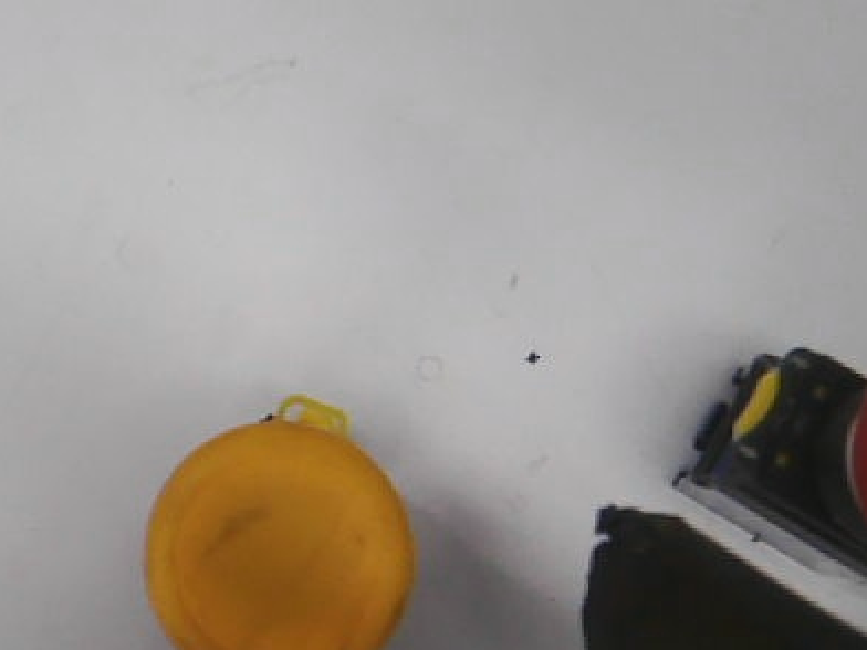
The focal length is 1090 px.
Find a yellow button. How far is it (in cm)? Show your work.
Location: (279, 553)
Edge pixels: (163, 621), (397, 497)
Size in pixels = √((397 - 163)² + (621 - 497)²) = 265 px
Physical size ≈ 3.7 cm
Depth = focal length · physical size / size in pixels = 1090 · 3.7 / 265 = 15.2 cm
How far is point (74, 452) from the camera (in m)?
0.228
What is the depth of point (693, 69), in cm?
23.5
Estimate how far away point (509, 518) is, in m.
0.224
